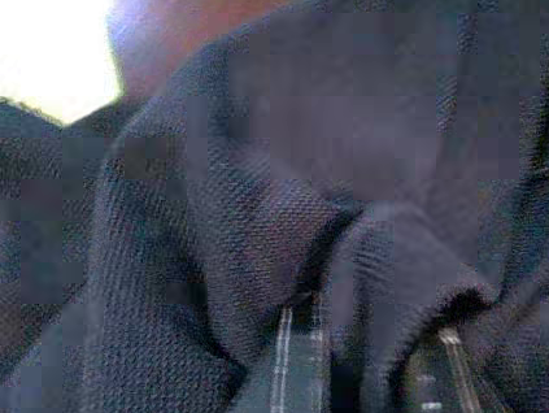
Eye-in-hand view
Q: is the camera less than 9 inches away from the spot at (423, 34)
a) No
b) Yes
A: b)
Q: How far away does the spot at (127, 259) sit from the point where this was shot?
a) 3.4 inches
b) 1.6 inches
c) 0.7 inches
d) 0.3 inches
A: a)
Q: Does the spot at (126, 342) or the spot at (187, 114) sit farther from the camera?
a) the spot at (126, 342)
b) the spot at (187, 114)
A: b)
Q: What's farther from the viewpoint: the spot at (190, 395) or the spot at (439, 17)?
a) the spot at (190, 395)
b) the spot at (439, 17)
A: b)
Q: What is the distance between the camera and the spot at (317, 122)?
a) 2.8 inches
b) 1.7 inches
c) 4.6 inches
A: c)
